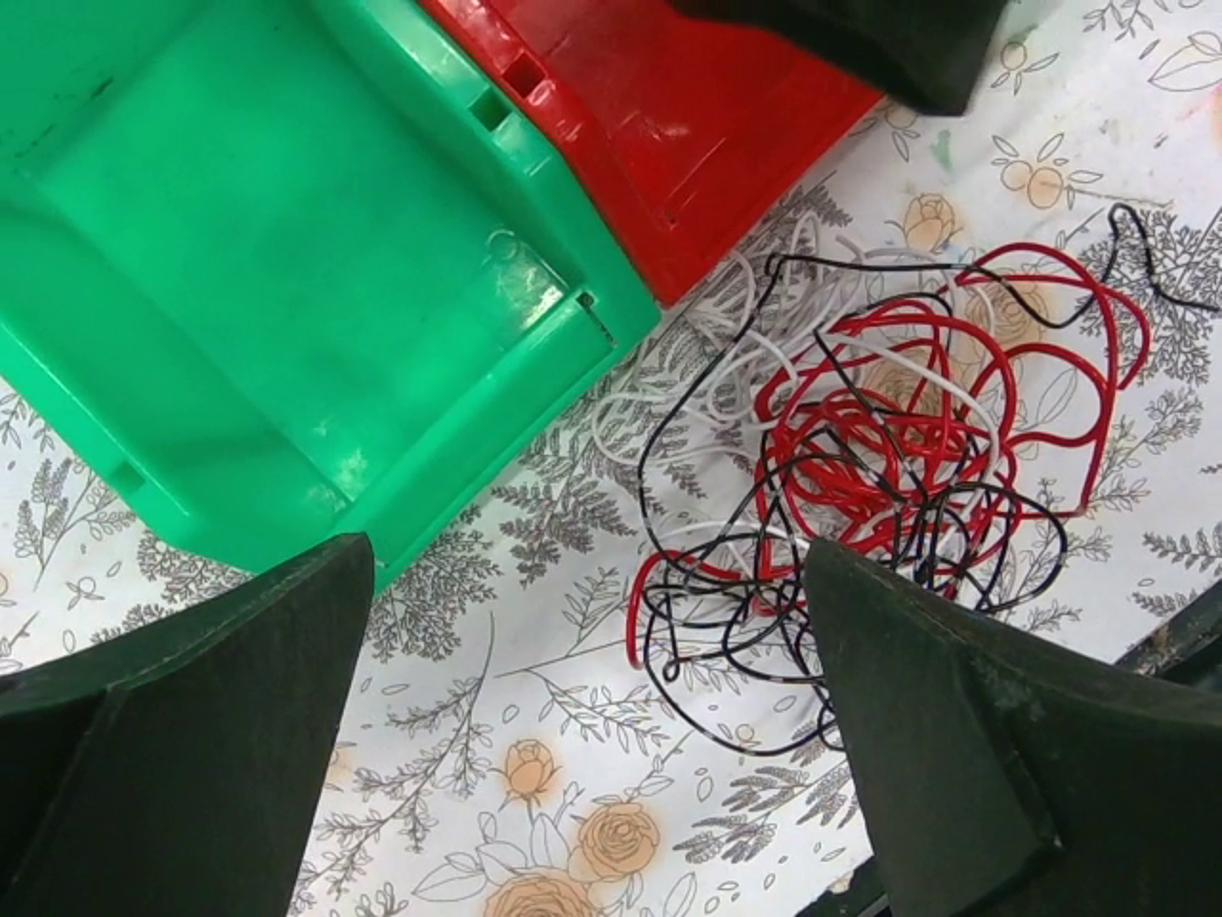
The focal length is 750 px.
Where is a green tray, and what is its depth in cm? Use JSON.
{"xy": [308, 277], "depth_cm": 23.3}
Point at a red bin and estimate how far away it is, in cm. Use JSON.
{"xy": [684, 123], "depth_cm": 23.0}
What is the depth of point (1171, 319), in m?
0.239
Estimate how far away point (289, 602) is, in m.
0.109
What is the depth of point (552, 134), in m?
0.156
